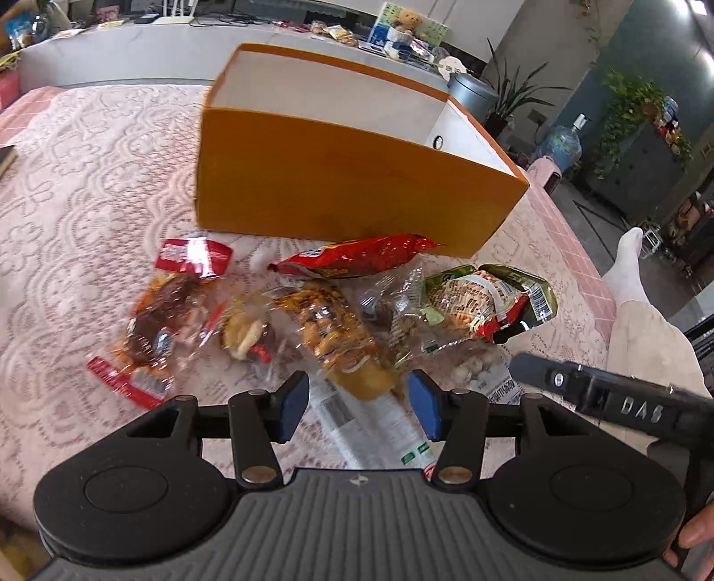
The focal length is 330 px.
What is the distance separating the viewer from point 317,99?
368mm

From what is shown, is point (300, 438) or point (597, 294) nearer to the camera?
point (300, 438)

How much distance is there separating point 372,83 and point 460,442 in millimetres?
424

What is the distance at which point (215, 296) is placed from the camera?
0.718ft

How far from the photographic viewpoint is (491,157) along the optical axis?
0.329 metres

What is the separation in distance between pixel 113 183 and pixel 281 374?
0.849 ft

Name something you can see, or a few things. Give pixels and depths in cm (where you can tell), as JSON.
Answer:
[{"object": "clear peanut pack", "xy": [333, 333]}, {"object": "white tube pack", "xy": [373, 436], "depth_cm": 20.3}, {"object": "brown snack", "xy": [156, 320], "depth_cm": 19.0}, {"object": "red bag", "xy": [355, 262], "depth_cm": 22.1}, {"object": "open orange box", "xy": [348, 197], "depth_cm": 26.1}]

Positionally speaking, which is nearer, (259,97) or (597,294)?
(259,97)

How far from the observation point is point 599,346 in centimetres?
37.9

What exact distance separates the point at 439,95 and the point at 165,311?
16.63 inches

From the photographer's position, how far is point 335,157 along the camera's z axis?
0.227m

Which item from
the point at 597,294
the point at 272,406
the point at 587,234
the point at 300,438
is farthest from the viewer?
the point at 587,234

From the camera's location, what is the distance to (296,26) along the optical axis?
1.287m

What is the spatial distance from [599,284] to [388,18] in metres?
1.689

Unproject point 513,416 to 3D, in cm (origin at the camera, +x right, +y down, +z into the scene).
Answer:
(4.6, 3.5, 8.7)

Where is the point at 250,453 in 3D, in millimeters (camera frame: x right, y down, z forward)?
(-25, 36, 68)

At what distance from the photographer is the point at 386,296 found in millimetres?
240

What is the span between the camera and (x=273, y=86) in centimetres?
33.8
